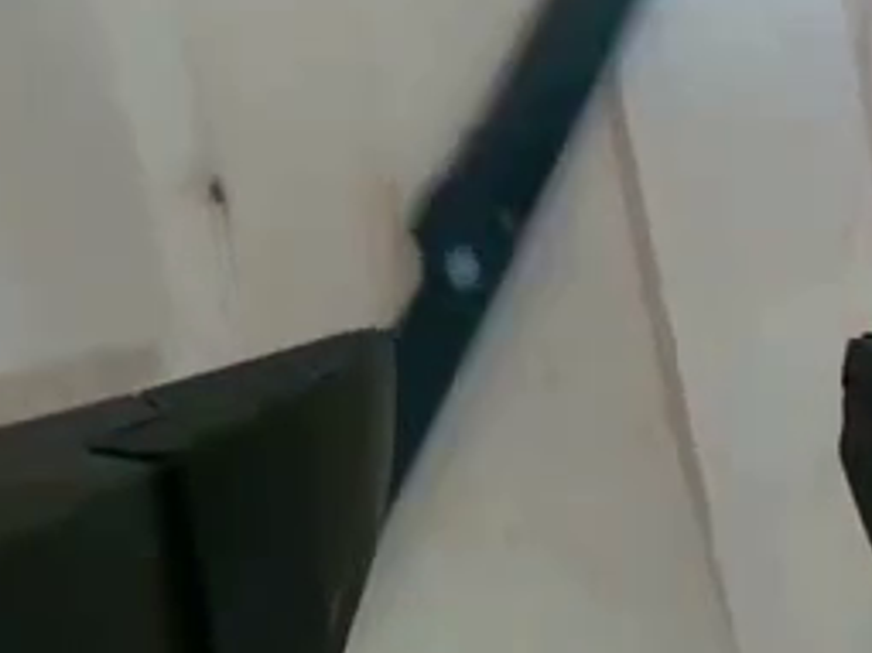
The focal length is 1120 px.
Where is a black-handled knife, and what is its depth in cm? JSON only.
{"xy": [487, 193], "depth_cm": 20.7}
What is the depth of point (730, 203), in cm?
21.0
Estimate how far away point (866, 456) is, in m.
0.10
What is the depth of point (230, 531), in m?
0.07
